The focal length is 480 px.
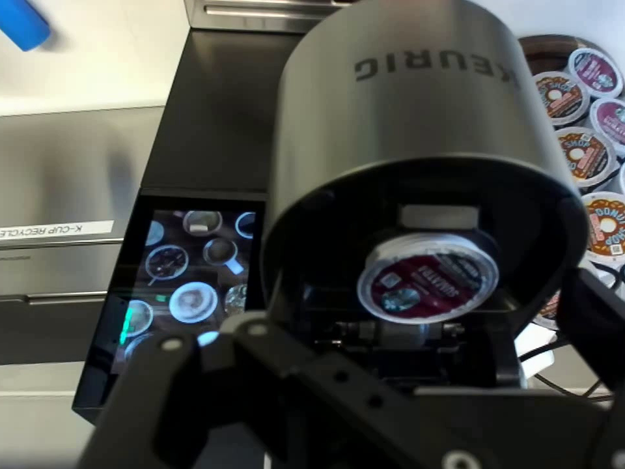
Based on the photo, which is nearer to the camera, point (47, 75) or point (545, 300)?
point (545, 300)

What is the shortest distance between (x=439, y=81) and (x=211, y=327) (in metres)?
0.16

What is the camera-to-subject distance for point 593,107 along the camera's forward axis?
356 millimetres

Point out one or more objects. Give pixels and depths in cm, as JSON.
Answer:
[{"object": "black Keurig coffee maker", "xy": [415, 110], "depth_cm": 14.6}, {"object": "maroon lid", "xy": [428, 279], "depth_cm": 17.1}]

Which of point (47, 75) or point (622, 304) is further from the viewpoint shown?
point (47, 75)

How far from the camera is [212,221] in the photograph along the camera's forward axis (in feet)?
0.89

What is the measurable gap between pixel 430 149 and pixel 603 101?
0.31 m

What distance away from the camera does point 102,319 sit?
0.768 feet

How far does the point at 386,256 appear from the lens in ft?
0.52

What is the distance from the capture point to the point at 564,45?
0.41m

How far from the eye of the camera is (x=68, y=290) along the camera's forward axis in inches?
14.57

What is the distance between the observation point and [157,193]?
0.922 ft

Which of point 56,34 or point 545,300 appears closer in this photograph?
point 545,300

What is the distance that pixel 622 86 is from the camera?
15.64 inches

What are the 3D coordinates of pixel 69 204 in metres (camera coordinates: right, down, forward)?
(-0.206, -0.026, 0.420)

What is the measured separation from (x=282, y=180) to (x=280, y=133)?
0.03 meters

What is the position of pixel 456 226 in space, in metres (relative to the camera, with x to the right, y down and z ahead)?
(0.048, -0.003, 0.158)

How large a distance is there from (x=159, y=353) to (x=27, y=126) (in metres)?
0.47
